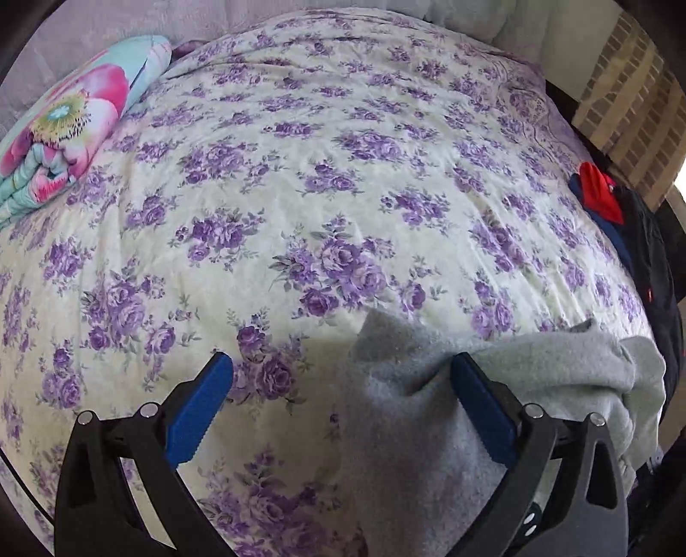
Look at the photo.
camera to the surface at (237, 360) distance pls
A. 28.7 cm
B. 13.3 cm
B
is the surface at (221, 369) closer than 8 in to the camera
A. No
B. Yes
B
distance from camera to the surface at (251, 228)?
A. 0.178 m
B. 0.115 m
A
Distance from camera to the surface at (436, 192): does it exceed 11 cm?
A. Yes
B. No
A
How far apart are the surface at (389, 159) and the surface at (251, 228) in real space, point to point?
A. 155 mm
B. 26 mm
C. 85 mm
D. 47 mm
A
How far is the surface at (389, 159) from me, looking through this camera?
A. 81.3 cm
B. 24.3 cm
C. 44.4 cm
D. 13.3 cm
B
